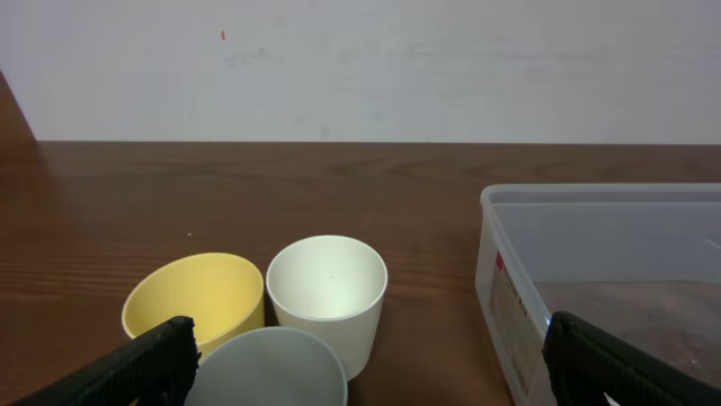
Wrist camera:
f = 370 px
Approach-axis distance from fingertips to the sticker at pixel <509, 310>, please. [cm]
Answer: About 11.4 cm
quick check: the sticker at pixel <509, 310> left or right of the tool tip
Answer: Right
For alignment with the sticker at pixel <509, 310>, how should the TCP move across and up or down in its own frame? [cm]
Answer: 9.7 cm to the right, 9.6 cm down
